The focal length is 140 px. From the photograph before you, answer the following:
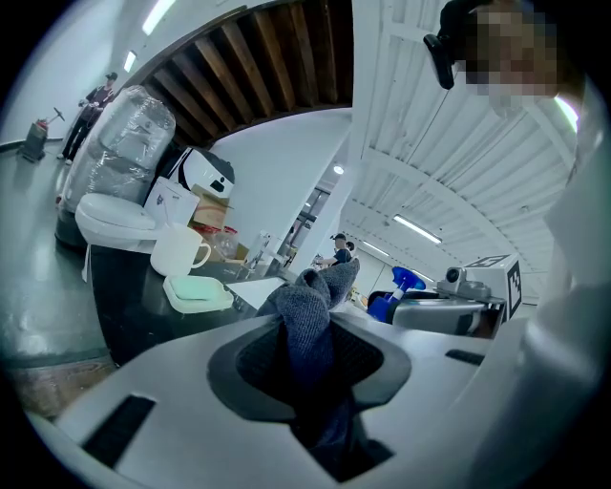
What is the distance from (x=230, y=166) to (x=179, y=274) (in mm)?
1329

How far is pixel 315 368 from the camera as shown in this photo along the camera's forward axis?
0.075 meters

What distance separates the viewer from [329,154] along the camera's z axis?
135.4 cm

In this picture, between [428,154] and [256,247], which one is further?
[428,154]

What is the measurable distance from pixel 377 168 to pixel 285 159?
1.705 meters

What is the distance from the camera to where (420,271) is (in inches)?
153.86

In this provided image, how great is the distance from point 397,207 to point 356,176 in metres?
1.398

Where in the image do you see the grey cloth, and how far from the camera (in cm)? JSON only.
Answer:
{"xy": [307, 316], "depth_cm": 8.4}

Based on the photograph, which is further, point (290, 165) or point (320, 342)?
point (290, 165)

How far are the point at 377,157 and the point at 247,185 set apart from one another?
6.085 ft

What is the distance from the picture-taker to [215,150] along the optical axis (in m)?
1.599

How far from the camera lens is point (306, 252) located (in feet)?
6.746

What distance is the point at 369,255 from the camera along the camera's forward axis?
4482 mm

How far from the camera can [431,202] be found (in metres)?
2.036

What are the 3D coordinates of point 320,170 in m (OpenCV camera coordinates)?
(0.149, -0.731, 1.341)

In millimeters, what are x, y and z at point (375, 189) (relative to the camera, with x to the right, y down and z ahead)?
(1464, -1132, 2732)

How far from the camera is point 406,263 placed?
4.082 metres

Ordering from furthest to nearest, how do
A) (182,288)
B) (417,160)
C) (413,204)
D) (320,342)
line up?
(413,204) → (417,160) → (182,288) → (320,342)
